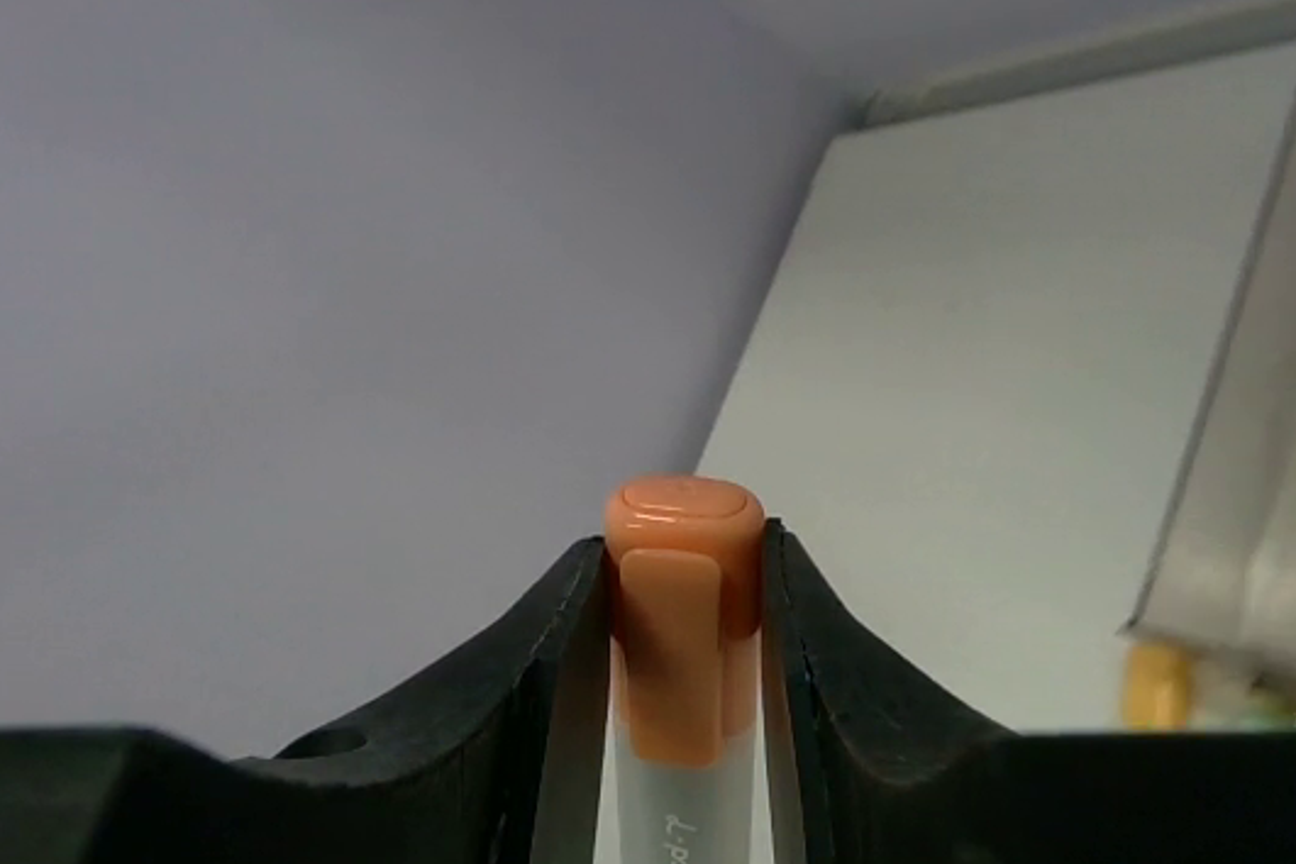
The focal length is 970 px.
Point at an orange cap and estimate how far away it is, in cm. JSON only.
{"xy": [682, 535], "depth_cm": 13.5}
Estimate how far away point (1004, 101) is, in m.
0.58
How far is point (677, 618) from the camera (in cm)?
13.8
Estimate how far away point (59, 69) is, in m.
0.47
